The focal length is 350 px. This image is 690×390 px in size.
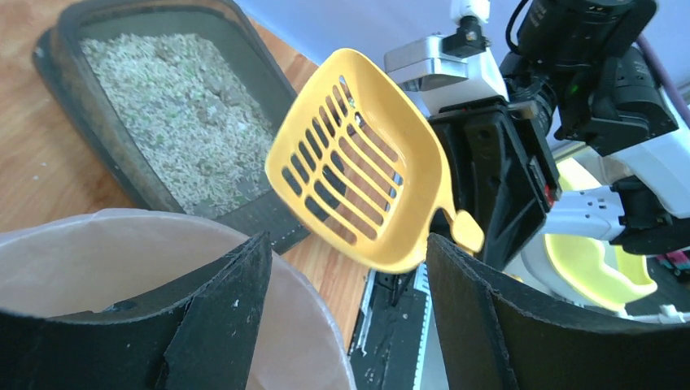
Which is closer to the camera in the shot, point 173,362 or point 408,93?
point 173,362

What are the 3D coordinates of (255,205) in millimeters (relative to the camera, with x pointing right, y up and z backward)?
(-116, -9, -425)

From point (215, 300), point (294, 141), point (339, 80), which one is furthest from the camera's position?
point (339, 80)

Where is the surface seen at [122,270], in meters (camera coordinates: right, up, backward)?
(-0.151, -0.048, -0.229)

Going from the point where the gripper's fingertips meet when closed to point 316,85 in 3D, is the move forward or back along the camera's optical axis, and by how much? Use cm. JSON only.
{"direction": "forward", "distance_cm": 3.1}

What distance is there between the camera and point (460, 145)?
0.796ft

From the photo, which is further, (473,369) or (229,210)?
(229,210)

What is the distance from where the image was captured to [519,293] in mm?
85

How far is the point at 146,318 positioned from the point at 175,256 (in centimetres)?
17.7

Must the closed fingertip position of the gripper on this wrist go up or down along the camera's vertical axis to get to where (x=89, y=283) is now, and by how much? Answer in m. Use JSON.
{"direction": "down", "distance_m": 0.040}

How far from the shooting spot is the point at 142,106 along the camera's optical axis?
45.7cm

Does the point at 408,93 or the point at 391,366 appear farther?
the point at 391,366

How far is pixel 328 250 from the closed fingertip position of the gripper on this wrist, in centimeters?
38.9

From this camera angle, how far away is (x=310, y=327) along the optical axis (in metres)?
0.235

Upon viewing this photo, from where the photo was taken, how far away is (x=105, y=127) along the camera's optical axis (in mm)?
350

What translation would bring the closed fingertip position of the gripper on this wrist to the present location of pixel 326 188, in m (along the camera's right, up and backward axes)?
(-0.012, 0.023, -0.043)

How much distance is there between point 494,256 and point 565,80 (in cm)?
14.9

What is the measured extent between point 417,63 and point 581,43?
0.123 metres

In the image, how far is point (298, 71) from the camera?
2.086 ft

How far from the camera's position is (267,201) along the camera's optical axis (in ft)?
1.422

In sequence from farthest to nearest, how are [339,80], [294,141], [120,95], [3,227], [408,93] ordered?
1. [120,95]
2. [3,227]
3. [408,93]
4. [339,80]
5. [294,141]

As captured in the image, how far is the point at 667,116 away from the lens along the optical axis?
0.268 metres

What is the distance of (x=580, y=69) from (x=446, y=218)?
0.161 meters

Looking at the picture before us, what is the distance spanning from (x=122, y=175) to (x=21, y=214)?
10.9 centimetres

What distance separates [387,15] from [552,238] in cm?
52.7

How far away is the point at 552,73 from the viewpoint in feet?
0.864

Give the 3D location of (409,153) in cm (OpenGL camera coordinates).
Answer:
(3.8, 2.9, -22.9)
